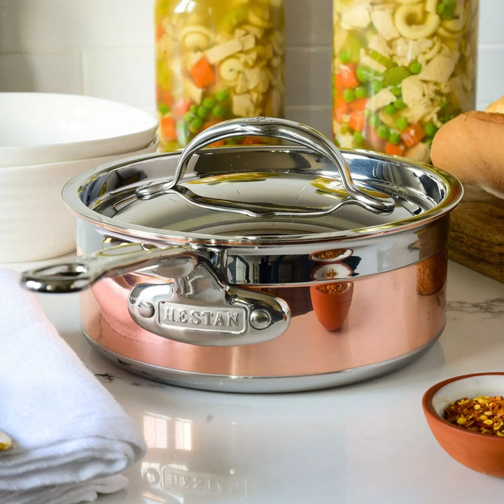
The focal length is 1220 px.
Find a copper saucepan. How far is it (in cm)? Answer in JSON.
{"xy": [260, 261], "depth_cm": 59.7}
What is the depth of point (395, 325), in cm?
63.1
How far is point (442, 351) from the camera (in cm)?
69.9
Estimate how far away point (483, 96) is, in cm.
112.6
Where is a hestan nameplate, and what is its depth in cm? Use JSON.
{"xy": [203, 318], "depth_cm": 59.8}
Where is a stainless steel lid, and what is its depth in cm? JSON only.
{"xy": [262, 190], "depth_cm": 71.5}
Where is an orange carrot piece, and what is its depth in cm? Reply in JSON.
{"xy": [202, 73], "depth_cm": 96.3}
